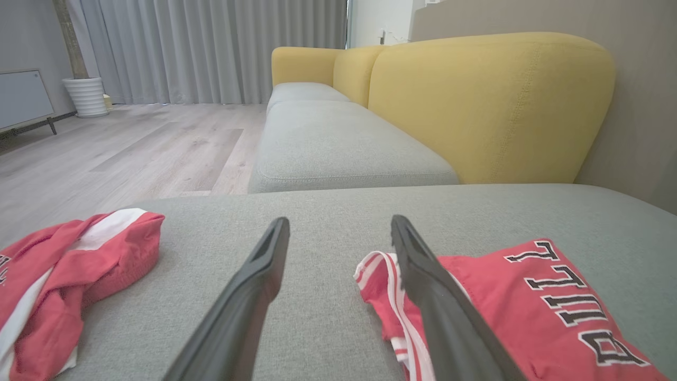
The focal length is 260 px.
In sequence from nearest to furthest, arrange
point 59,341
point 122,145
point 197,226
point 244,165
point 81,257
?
point 59,341 → point 81,257 → point 197,226 → point 244,165 → point 122,145

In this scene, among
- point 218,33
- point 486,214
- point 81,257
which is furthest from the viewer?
point 218,33

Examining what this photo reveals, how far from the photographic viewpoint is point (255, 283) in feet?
0.24

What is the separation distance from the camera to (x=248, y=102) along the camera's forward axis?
137.11 inches

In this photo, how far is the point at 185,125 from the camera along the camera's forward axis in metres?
2.35

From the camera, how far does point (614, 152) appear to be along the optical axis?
635 mm

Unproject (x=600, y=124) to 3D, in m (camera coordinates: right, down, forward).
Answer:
(0.675, -0.201, 0.633)

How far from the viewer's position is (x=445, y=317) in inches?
2.56

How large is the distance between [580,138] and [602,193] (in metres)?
0.20

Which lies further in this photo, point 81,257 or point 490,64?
point 490,64

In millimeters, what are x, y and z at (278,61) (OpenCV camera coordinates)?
(-599, -1423, 2575)

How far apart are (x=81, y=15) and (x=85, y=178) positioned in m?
2.80

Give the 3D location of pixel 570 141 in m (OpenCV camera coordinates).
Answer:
(0.592, -0.155, 0.636)

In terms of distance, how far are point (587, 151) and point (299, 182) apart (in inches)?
30.69

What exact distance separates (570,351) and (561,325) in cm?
2.0

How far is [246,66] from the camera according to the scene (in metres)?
3.29

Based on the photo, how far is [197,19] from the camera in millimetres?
2952

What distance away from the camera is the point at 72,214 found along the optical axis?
1012mm

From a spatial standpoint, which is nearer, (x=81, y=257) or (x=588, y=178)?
(x=81, y=257)

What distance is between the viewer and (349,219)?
37.3 cm

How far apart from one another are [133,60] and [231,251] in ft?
13.20

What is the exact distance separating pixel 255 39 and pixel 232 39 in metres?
0.28

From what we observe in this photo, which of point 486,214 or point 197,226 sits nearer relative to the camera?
point 197,226
